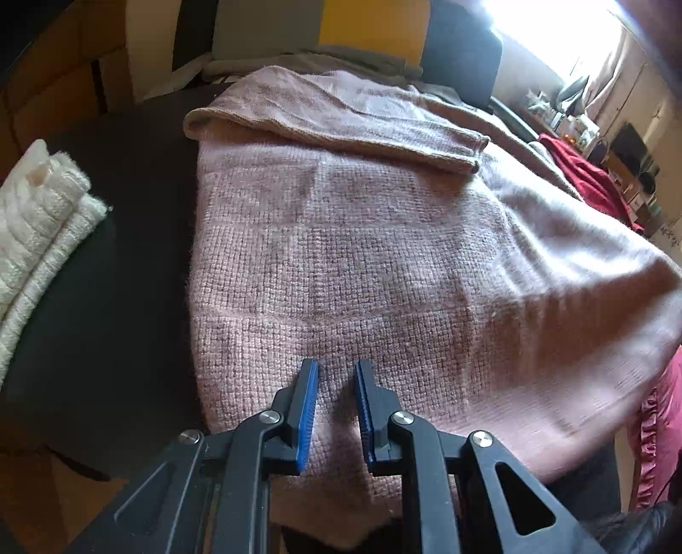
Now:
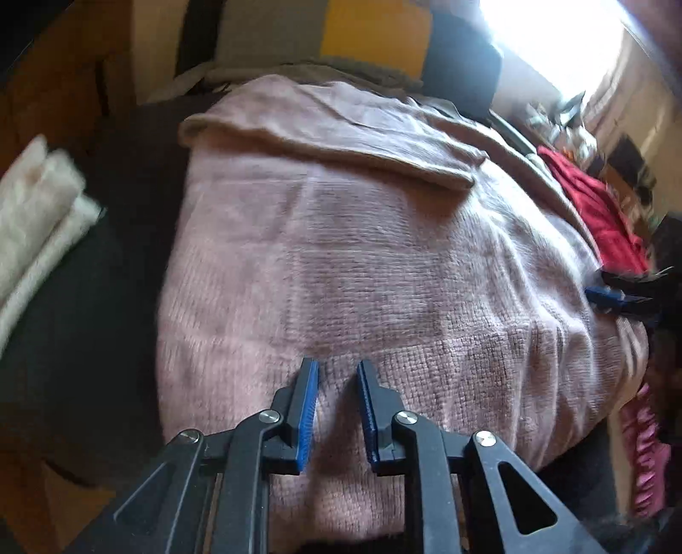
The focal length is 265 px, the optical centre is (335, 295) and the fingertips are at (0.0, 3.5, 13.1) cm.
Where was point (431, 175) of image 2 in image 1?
[436, 161]
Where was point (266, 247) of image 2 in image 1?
[287, 229]
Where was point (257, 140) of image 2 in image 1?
[265, 130]
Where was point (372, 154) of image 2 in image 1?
[378, 143]
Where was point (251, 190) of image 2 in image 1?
[265, 177]
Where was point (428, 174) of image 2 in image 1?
[433, 160]
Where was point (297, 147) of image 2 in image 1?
[304, 136]
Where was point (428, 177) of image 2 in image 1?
[433, 163]
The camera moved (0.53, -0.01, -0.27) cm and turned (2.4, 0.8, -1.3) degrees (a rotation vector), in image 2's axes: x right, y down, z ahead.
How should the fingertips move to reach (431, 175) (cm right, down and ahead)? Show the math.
Match in image 1: (436, 161)
Lens distortion: too large to triangulate
Estimated depth ≈ 22.7 cm
Right of the camera ≈ 9.4 cm
Down from the camera ≈ -11.8 cm
Offset = (right, down, depth) - fingertips = (9.4, -11.8, 22.7) - (0.0, 3.5, 13.1) = (9.4, -15.3, 9.6) cm
Between the fingers? no
